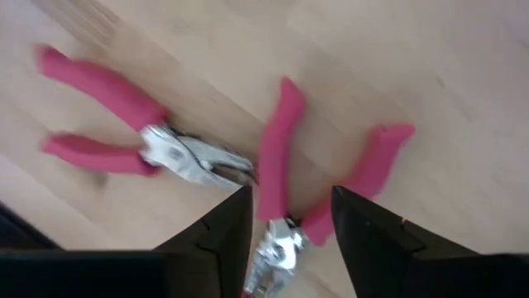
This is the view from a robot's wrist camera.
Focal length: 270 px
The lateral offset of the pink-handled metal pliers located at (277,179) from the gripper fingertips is 0.004 m left.
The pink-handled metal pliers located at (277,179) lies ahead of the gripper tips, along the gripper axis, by 0.035 m.
